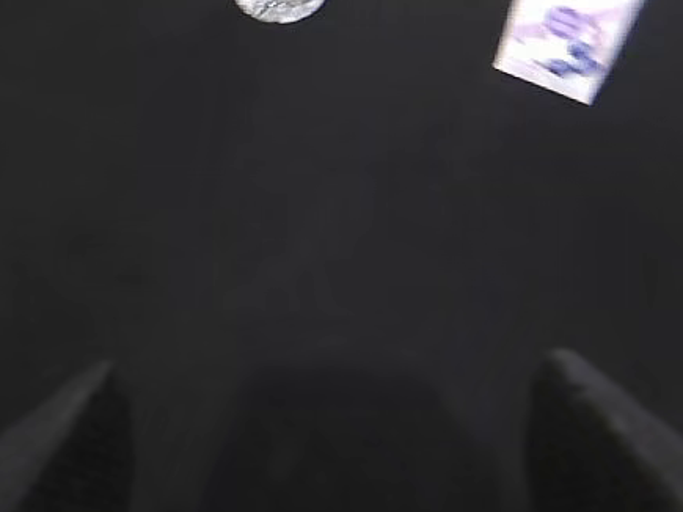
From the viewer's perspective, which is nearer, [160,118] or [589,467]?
[589,467]

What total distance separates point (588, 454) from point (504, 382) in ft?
0.71

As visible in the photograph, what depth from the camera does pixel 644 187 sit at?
14.29 inches

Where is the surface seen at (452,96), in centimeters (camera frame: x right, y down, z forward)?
(5.7, -8.1, 39.2)

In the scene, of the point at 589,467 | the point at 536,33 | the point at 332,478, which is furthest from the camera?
the point at 536,33

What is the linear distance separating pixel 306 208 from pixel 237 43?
0.11 m

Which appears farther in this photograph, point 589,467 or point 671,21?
point 671,21

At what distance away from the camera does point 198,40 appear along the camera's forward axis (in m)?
0.41

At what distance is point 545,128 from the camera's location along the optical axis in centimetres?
38.2

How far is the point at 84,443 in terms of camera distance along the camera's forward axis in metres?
0.10

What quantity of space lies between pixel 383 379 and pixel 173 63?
0.670ft

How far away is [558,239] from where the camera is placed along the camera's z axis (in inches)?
13.69

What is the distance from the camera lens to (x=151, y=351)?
0.32 meters

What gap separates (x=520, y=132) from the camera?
1.247 feet

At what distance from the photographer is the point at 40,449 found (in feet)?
0.29

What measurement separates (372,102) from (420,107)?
0.02 meters

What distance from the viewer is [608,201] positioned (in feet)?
1.18

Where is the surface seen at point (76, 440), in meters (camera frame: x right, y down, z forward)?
(-0.033, 0.023, 0.096)

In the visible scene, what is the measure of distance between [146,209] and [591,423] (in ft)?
0.94

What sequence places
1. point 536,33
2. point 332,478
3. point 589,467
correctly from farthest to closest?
point 536,33 → point 332,478 → point 589,467

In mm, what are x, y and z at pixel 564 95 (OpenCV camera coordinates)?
(114, -82, 394)

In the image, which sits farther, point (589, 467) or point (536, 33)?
point (536, 33)

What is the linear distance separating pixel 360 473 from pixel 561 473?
0.19 meters
